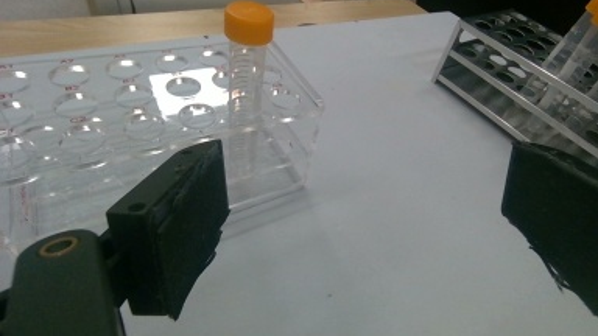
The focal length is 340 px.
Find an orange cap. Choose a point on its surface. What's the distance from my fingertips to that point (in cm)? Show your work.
Where the fingertips would meet: pixel (360, 171), depth ≈ 11.2 cm
Orange cap: pixel (248, 16), depth ≈ 13.8 cm
Forward = object depth − fingertip depth = 13.8 − 11.2 = 2.6 cm
Right of the fingertips ≈ -4.4 cm
Down from the fingertips ≈ -6.2 cm
Total distance = √(forward² + right² + down²) = √(2.6² + (-4.4)² + (-6.2)²) = 8.0 cm
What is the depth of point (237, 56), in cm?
14.7
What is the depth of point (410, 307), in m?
0.191
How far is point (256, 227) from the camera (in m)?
0.207
